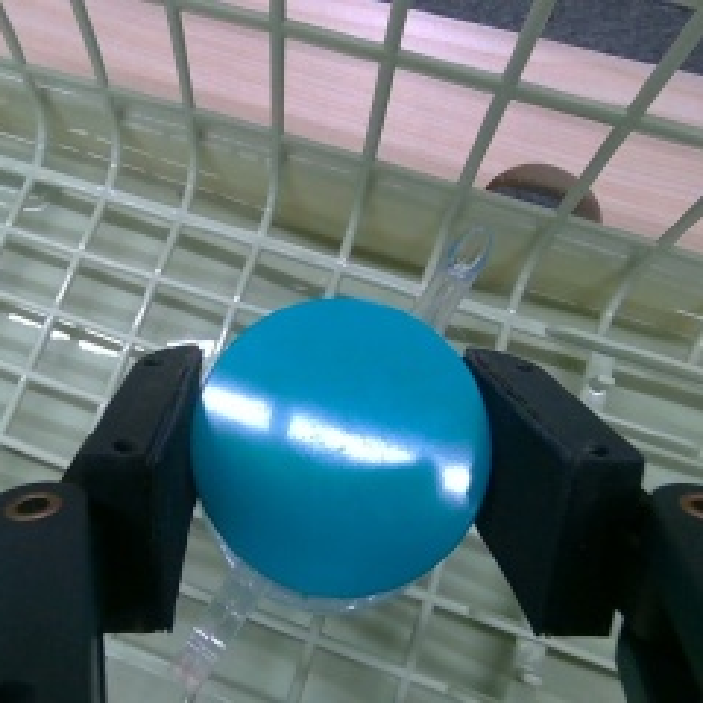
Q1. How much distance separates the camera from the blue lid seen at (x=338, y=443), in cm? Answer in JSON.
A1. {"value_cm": 7.6}

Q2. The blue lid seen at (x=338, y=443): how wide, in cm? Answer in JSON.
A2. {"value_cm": 3.6}

